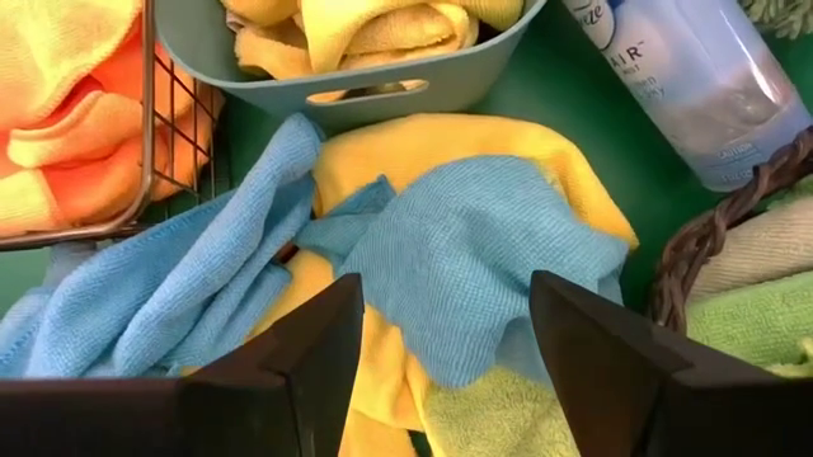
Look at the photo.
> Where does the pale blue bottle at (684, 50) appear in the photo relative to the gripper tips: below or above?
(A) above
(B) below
A
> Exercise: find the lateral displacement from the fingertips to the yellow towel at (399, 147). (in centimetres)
1.4cm to the left
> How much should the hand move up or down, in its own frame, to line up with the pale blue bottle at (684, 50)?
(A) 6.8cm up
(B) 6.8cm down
A
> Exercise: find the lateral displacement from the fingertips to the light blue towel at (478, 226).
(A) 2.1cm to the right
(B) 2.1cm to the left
A
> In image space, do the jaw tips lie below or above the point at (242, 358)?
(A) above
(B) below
A
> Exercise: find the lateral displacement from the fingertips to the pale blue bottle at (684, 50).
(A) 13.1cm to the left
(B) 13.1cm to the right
B
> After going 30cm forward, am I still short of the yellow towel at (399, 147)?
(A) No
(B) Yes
A
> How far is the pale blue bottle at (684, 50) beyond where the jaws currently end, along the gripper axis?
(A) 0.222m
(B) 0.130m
B
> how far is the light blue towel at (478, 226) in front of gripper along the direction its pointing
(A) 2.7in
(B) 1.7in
A
